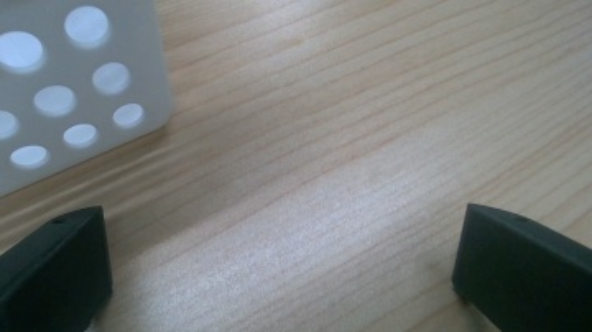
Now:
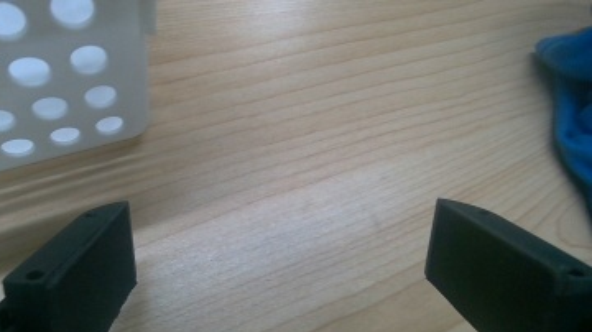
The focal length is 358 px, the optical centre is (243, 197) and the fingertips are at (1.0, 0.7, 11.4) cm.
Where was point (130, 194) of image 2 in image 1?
[164, 194]
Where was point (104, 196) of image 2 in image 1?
[134, 200]
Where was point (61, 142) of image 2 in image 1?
[78, 144]
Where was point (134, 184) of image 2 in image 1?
[167, 182]
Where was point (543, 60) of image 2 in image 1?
out of view
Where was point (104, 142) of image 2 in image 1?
[126, 138]
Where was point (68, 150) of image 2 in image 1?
[87, 153]
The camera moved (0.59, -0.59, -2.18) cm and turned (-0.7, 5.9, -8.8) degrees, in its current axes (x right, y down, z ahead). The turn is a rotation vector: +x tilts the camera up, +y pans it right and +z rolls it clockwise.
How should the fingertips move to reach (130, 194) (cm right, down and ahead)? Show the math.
In image 1: (164, 194)
Lens distortion: small
With the camera's turn undone = (164, 194) rotated by (0.7, -5.9, 8.8) degrees = (126, 174)
Shift in y = 174 - 194 = -20 px
Pixels from centre = 174 - 197 = -23 px
Depth = (focal length × move down - pixels from centre × move ahead) / shift = (358 × (-0.59) - (-23) × (-2.18)) / (-20) = (-211.22 - 50.14) / (-20) = -261.36 / (-20) = 13.1 cm
Right of the camera = (x - centre x) × depth / focal length = (130 - 243) × 13.1 / 358 = -4.1 cm
Down from the camera = (y - centre y) × depth / focal length = (194 - 197) × 13.1 / 358 = -0.1 cm
Offset = (right, down, depth) - fingertips = (-4.1, -0.1, 13.1) - (1.0, 0.7, 11.4) = (-5.1, -0.8, 1.7) cm
Between the fingers? no
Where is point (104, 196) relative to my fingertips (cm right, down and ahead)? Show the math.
In image 1: (134, 200)
Lens distortion: small
With the camera's turn undone = (134, 200) rotated by (0.7, -5.9, 8.8) degrees = (94, 175)
Shift in y = 175 - 196 = -21 px
Pixels from centre = 175 - 197 = -22 px
Depth = (focal length × move down - pixels from centre × move ahead) / shift = (358 × (-0.59) - (-22) × (-2.18)) / (-21) = (-211.22 - 47.96) / (-21) = -259.18 / (-21) = 12.3 cm
Right of the camera = (x - centre x) × depth / focal length = (104 - 243) × 12.3 / 358 = -4.8 cm
Down from the camera = (y - centre y) × depth / focal length = (196 - 197) × 12.3 / 358 = 0.0 cm
Offset = (right, down, depth) - fingertips = (-4.8, 0.0, 12.3) - (1.0, 0.7, 11.4) = (-5.8, -0.7, 0.9) cm
Between the fingers? no
